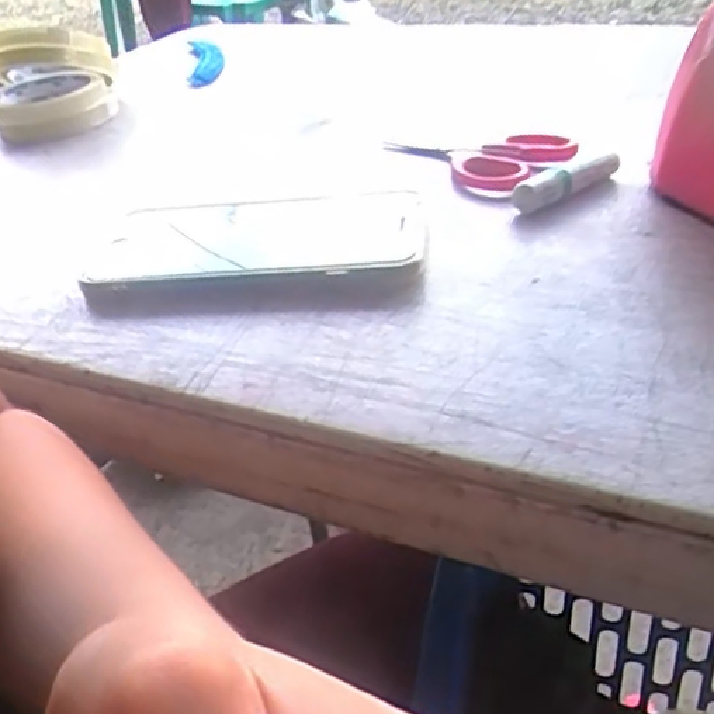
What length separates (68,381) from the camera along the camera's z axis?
328mm

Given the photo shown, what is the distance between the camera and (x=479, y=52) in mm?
871

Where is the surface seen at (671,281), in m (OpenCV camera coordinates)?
(0.130, -0.031, 0.334)

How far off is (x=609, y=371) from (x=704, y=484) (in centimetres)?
5.8

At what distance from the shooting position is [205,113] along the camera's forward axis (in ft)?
3.196

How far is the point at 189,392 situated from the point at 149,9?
2.329 meters

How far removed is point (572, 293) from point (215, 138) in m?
0.751

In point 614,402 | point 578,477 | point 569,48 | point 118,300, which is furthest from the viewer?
point 569,48

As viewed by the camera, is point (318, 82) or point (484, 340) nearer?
point (484, 340)

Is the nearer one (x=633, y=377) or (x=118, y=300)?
(x=633, y=377)

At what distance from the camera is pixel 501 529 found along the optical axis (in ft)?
0.850

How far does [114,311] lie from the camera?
35.0cm

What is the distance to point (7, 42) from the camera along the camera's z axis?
569 mm

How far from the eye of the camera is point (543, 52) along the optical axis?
83.1 centimetres

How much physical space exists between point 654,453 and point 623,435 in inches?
0.46

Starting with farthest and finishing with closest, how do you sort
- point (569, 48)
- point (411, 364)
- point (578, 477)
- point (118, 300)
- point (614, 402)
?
point (569, 48) → point (118, 300) → point (411, 364) → point (614, 402) → point (578, 477)

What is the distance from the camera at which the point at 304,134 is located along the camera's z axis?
92.4 centimetres

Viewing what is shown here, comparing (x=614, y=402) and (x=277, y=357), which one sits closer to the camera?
(x=614, y=402)

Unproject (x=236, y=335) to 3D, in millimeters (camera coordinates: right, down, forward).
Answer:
(-50, -9, 328)

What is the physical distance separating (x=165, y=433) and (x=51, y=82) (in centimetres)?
43.3

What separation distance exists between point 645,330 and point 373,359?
10.4 cm

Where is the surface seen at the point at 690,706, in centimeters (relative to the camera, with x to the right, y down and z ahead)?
(18.0, 18.8, 42.9)

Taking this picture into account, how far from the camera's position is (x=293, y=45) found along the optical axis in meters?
0.828
